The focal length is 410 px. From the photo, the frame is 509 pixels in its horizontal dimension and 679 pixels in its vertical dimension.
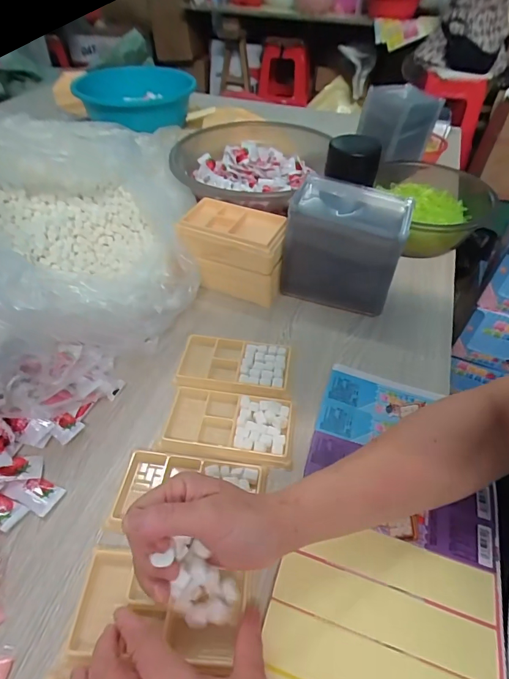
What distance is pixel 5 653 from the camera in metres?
0.295

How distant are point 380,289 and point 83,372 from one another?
0.372m

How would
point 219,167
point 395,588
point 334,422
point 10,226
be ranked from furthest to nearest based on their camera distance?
point 219,167 > point 10,226 > point 334,422 > point 395,588

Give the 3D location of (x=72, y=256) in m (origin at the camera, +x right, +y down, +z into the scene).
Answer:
(-0.277, -0.127, 0.617)

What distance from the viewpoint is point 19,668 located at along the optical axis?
11.40 inches

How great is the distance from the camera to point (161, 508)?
259 mm

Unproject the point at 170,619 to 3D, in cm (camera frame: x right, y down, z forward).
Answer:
(-6.3, 21.0, 30.4)

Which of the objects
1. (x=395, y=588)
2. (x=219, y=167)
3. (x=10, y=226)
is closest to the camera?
(x=395, y=588)

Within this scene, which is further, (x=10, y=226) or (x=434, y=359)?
(x=10, y=226)

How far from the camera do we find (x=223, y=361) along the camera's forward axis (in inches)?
18.96

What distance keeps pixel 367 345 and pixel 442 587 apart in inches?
10.73

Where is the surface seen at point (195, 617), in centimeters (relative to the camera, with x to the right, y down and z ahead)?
(-4.3, 20.4, 29.7)

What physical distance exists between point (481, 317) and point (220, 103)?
999mm

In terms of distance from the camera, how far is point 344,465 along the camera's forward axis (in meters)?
0.319

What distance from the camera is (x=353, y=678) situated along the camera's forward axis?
285 mm

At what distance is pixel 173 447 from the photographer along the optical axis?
407mm

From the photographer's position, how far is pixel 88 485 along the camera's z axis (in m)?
0.386

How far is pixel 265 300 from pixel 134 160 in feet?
0.961

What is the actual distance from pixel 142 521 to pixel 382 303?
399 millimetres

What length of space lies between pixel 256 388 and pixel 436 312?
29.1 cm

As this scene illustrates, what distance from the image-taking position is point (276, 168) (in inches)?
29.88

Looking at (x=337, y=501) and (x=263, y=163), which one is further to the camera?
(x=263, y=163)

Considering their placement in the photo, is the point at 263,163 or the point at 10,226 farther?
the point at 263,163
